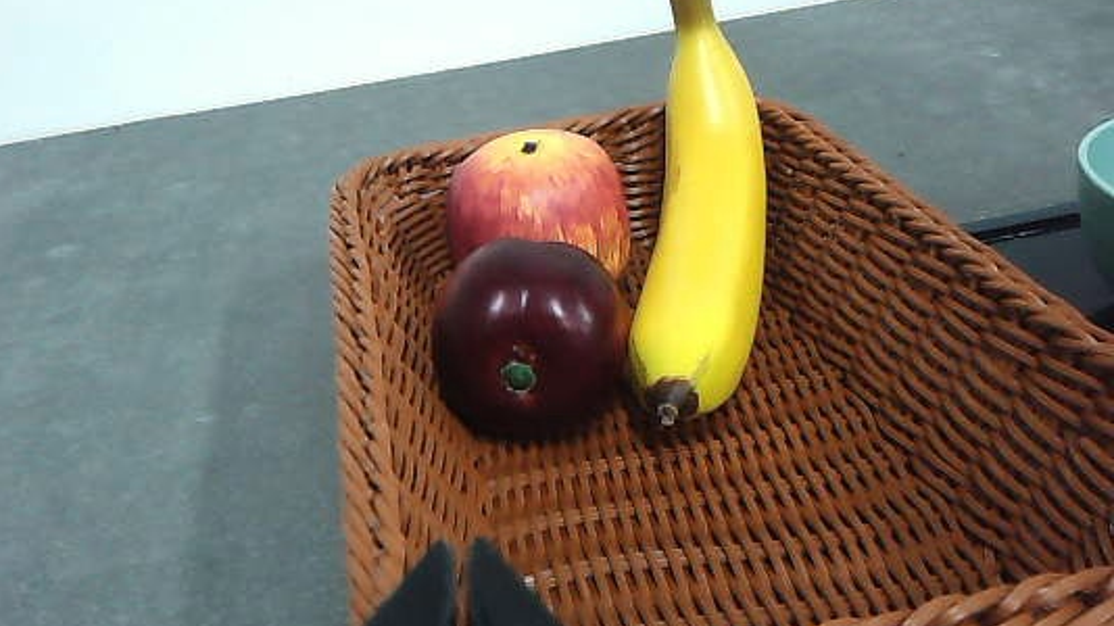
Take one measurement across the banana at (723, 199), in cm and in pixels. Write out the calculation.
Actual span ≈ 3.6 cm
Edges: (664, 193), (764, 204)
Apparent span = √((764 − 664)² + (204 − 193)²) = 101 px
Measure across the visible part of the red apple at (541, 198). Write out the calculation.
Actual span ≈ 6.6 cm
Edges: (450, 188), (626, 208)
Apparent span = √((626 − 450)² + (208 − 188)²) = 177 px
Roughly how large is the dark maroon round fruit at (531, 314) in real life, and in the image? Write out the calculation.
Actual span ≈ 6.2 cm
Edges: (521, 436), (538, 242)
Apparent span = √((538 − 521)² + (436 − 242)²) = 195 px
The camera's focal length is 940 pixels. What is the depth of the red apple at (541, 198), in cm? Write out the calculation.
Depth = focal length × actual span / apparent span = 940 × 6.6 / 177 = 35.1 cm
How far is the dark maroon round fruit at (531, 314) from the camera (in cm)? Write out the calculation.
Depth = focal length × actual span / apparent span = 940 × 6.2 / 195 = 29.9 cm
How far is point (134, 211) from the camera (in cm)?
54.7
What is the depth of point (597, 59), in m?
0.674
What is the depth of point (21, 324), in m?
0.445
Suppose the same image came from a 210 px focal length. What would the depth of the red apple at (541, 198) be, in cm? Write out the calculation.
Depth = focal length × actual span / apparent span = 210 × 6.6 / 177 = 7.8 cm
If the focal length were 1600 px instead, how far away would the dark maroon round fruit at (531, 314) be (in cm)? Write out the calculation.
Depth = focal length × actual span / apparent span = 1600 × 6.2 / 195 = 50.9 cm
